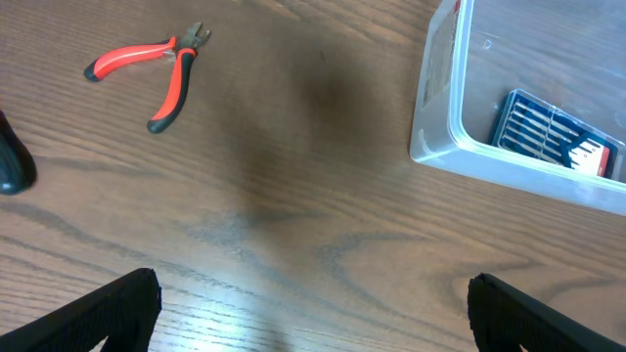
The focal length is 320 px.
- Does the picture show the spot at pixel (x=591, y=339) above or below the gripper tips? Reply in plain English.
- In the picture, the spot at pixel (x=591, y=339) is below the gripper tips.
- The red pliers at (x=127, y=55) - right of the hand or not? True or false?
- false
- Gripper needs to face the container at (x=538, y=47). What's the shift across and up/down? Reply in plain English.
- The move is 0.246 m right and 0.048 m up.
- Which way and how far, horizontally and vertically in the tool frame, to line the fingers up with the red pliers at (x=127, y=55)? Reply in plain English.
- The sideways and vertical offset from the gripper's axis to the red pliers at (x=127, y=55) is 0.163 m left and 0.046 m up.
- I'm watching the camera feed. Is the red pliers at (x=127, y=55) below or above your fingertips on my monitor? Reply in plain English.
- In the shot, the red pliers at (x=127, y=55) is above the fingertips.
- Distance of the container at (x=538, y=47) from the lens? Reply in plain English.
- 0.346 m.
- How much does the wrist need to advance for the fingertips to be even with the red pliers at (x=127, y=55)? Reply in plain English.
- 0.221 m ahead.
